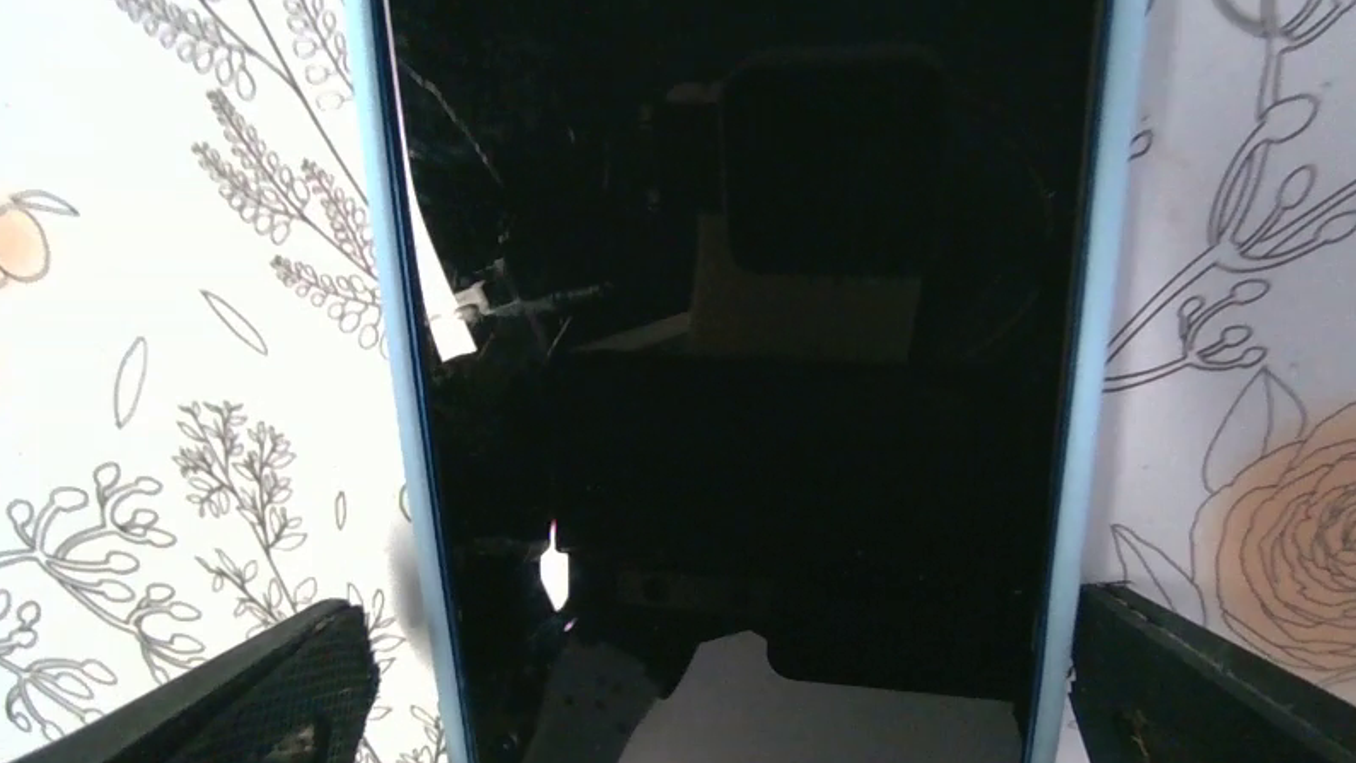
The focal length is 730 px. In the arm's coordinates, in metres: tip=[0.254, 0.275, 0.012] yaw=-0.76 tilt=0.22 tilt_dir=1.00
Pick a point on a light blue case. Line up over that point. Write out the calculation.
Light blue case: at (1085, 299)
Spot straight below the gripper: (726, 632)
Error right in the image: about 0.041 m
Error up in the image: about 0.044 m
Image right, in the arm's axes = (cos(yaw), sin(yaw)) = (cos(-0.76), sin(-0.76)) = (0.725, -0.689)
Image up, in the arm's axes = (-sin(yaw), cos(yaw)) = (0.689, 0.725)
Move = error right * image right + error up * image up = 0.041 * (0.725, -0.689) + 0.044 * (0.689, 0.725) = (0.060, 0.004) m
Goal = tip + move = (0.254, 0.275) + (0.060, 0.004) = (0.314, 0.279) m
Distance to move = sqrt(0.060^2 + 0.004^2) = 0.060 m
Already lined up (within 0.02 m)? 0.060 >= 0.02, so no
